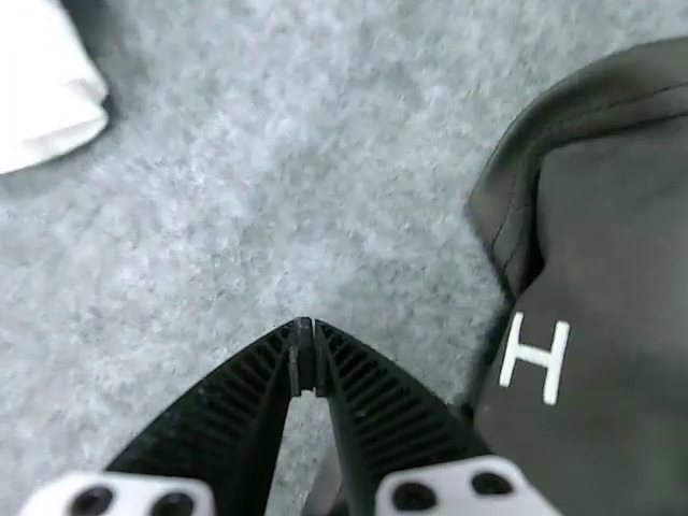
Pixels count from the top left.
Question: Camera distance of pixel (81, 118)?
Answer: It's roughly 13 centimeters from the lens.

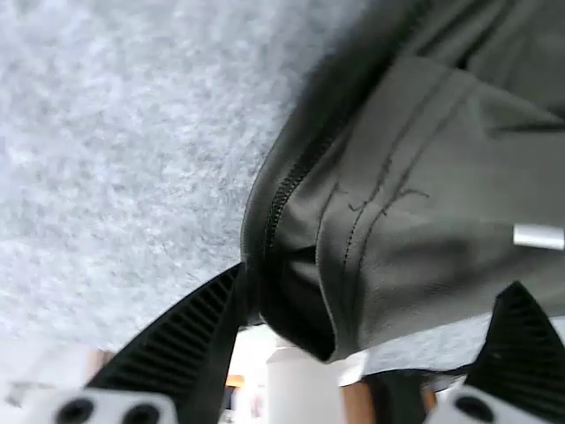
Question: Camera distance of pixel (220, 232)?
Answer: It's roughly 17 centimeters from the lens.

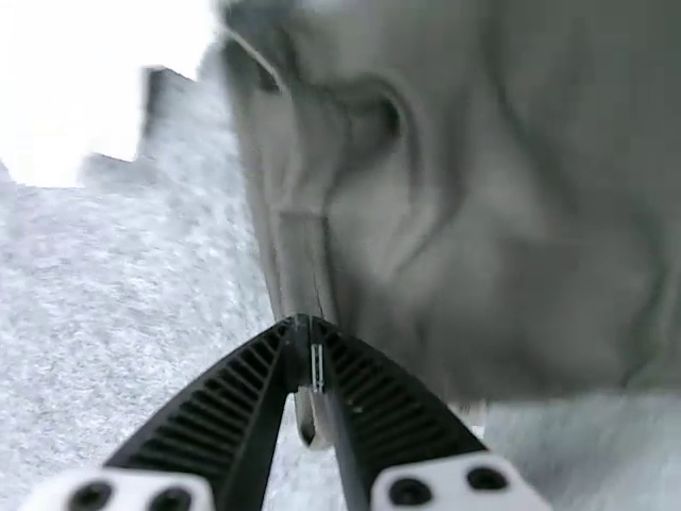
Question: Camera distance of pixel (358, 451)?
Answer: It's roughly 8 centimeters from the lens.

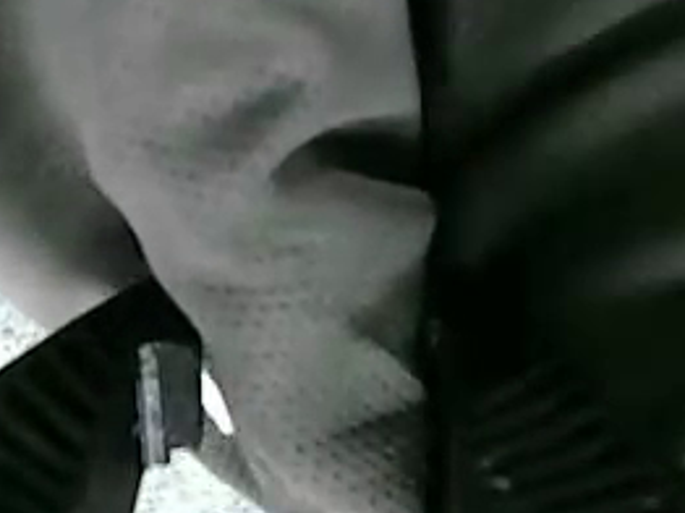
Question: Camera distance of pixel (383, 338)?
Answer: It's roughly 11 centimeters from the lens.

